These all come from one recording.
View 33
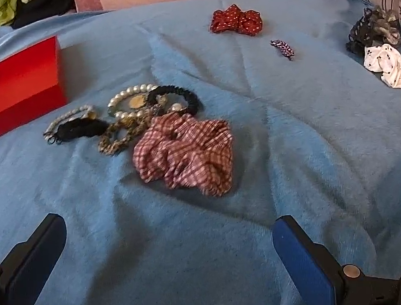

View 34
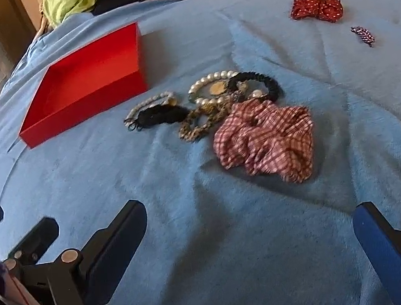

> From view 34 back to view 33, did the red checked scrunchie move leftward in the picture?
yes
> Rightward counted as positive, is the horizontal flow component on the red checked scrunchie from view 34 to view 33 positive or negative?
negative
